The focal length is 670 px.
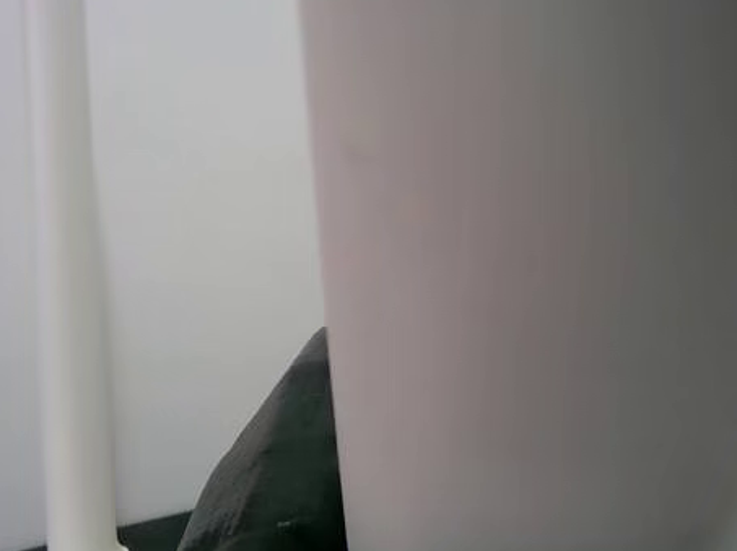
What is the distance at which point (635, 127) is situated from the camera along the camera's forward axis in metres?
0.05

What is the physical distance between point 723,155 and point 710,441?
0.03 m

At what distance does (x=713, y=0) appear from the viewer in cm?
4.4

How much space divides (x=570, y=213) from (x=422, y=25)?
1.8cm

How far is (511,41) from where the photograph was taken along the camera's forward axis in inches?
1.91

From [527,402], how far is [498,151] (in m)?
0.02

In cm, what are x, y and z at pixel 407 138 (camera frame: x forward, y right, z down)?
(5.5, 0.3, -1.1)

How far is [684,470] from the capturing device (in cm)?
5.7

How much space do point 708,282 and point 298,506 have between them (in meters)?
0.04

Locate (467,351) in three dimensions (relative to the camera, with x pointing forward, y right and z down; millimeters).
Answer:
(57, 9, 7)

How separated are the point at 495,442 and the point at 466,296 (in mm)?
14

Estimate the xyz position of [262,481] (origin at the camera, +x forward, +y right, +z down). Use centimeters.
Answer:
(6.2, -1.0, 1.9)

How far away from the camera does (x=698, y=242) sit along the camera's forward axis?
1.94 inches

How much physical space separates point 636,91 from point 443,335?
0.082 ft

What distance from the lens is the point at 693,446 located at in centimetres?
5.6

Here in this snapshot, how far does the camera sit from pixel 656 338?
0.05 meters

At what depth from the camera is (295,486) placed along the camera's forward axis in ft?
0.20

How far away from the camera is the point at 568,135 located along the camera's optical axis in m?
0.05
